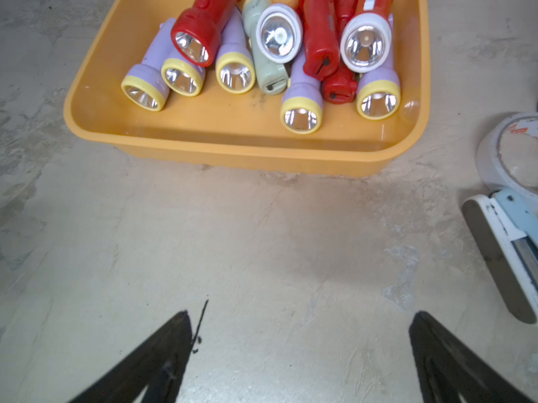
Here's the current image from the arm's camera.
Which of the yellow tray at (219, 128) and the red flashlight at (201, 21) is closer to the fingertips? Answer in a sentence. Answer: Of the red flashlight at (201, 21) and the yellow tray, the one the claw is nearest to is the yellow tray.
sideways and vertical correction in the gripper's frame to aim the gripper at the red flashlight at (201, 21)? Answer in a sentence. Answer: The alignment correction needed for the red flashlight at (201, 21) in the gripper frame is 4.4 inches to the left and 5.5 inches up.
